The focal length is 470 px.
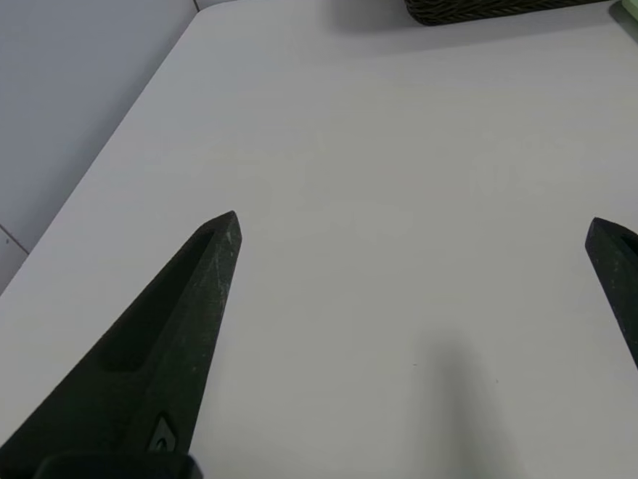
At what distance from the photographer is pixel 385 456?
0.17 m

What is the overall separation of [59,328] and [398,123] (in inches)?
9.20

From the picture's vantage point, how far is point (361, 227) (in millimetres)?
255

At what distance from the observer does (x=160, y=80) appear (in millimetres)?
462

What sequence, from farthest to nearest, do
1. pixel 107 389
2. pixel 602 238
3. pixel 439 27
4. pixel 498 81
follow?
1. pixel 439 27
2. pixel 498 81
3. pixel 602 238
4. pixel 107 389

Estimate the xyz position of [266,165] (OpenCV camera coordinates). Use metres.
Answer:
(-0.034, -0.049, 0.319)

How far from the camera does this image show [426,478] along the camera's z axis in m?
0.16

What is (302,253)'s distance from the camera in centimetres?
25.2

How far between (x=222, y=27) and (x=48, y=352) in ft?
1.34

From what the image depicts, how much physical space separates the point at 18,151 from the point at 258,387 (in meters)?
0.24

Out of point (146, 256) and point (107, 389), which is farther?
point (146, 256)

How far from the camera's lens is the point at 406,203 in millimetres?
260

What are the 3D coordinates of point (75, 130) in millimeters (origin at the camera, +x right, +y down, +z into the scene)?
(-182, -82, 376)

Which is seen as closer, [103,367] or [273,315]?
[103,367]

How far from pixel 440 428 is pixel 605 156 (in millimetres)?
187

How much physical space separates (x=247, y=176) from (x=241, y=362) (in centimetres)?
14.0

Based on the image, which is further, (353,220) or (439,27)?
(439,27)

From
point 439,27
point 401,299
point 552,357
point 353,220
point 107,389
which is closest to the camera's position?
point 107,389

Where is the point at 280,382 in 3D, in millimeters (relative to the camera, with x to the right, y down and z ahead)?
(-16, 60, 200)

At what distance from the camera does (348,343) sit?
0.672 feet

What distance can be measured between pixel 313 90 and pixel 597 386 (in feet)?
0.98

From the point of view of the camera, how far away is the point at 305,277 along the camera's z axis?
239 mm

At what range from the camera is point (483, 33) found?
39.2 centimetres
